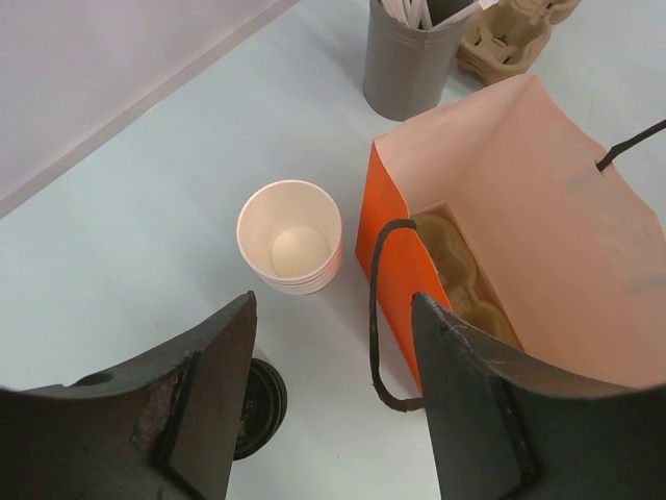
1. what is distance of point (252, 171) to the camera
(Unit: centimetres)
51.7 centimetres
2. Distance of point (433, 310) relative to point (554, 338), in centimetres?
31.1 centimetres
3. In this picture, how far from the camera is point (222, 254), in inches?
19.3 inches
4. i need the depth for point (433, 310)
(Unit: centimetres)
11.8 centimetres
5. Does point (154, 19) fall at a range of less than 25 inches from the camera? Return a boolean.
true
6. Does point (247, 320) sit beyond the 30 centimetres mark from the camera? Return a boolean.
false
